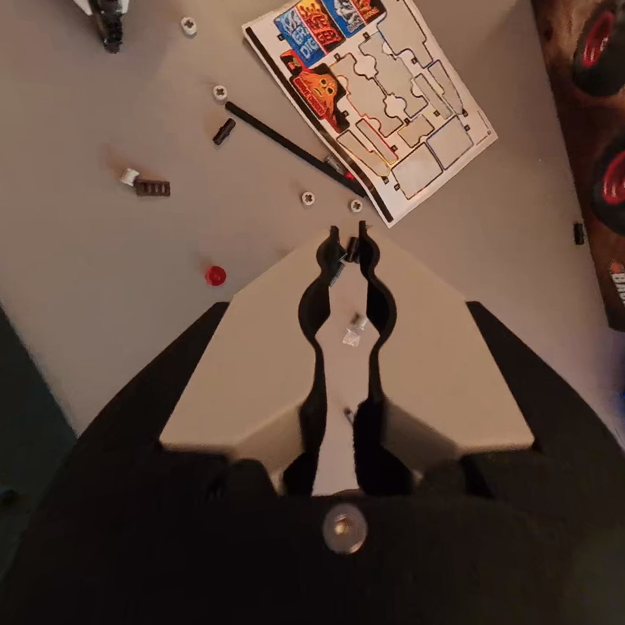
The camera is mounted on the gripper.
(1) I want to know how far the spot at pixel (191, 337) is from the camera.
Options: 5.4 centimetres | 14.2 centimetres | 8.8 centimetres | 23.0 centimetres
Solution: 8.8 centimetres
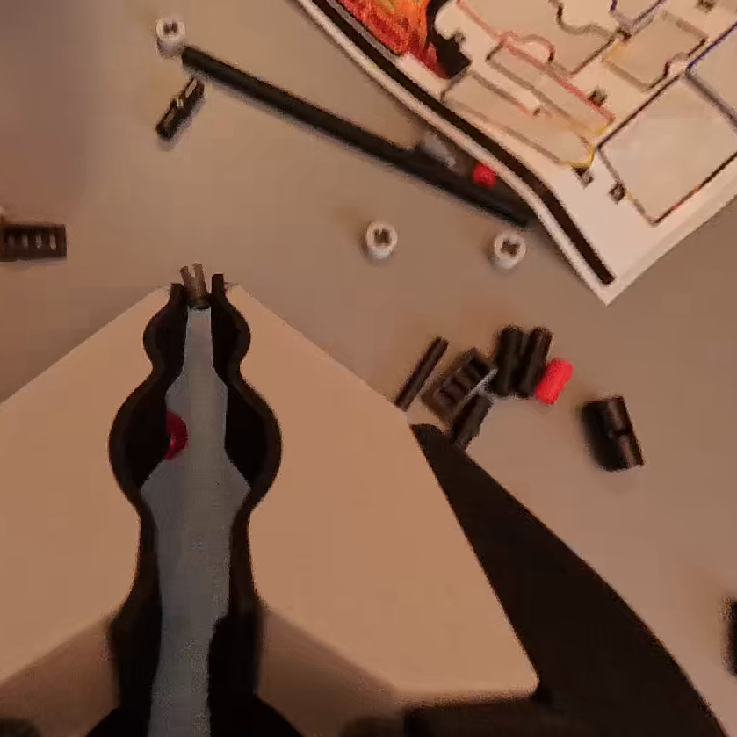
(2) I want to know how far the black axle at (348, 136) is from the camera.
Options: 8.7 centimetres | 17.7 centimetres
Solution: 17.7 centimetres
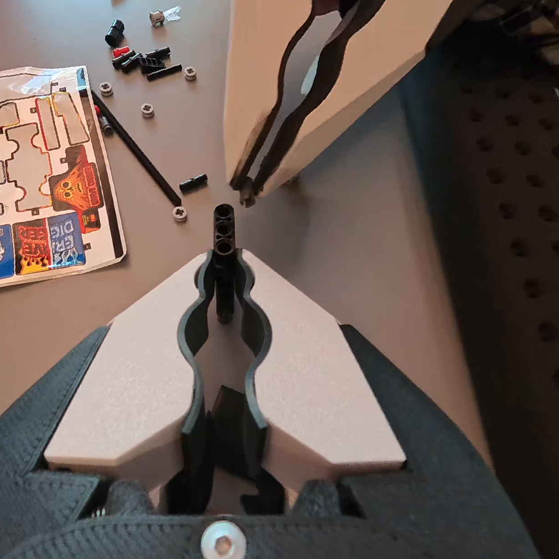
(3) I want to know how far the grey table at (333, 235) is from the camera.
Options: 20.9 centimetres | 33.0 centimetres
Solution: 20.9 centimetres
